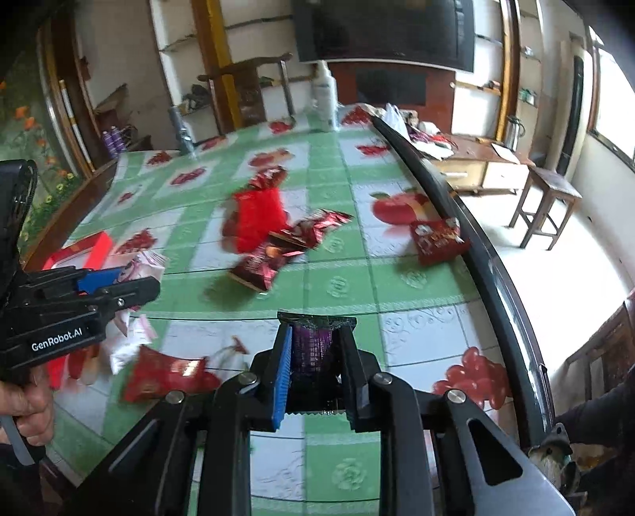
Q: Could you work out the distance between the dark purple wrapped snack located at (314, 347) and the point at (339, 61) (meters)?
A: 1.606m
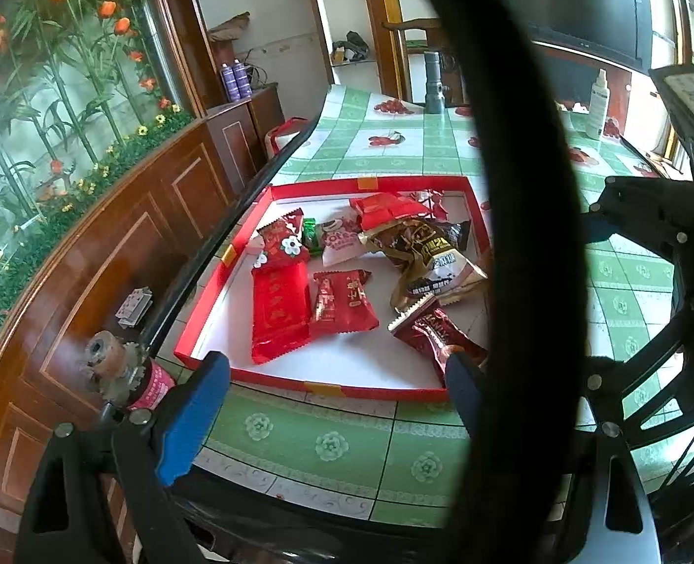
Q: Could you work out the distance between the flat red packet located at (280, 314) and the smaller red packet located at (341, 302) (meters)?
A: 0.052m
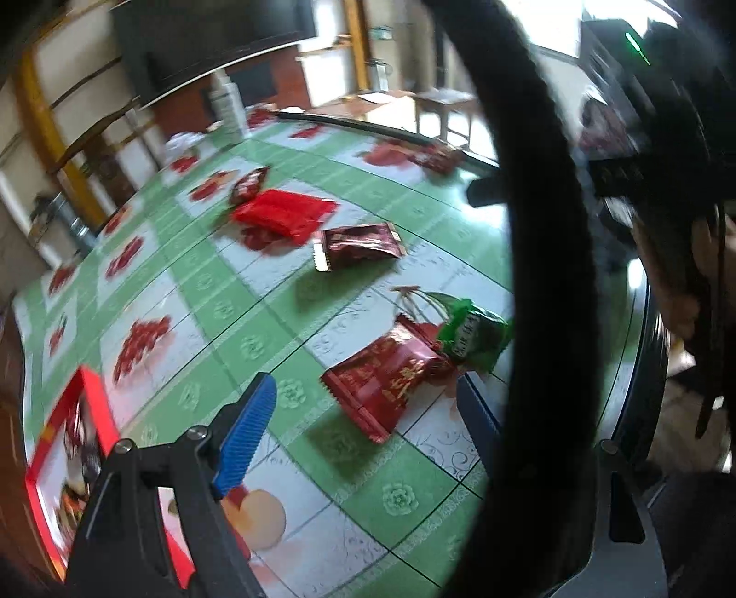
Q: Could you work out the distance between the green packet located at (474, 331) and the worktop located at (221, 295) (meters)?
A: 0.212m
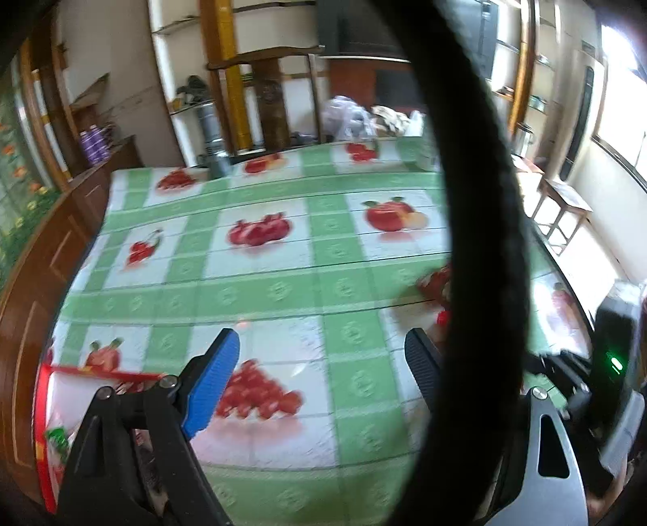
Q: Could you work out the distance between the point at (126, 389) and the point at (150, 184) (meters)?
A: 0.419m
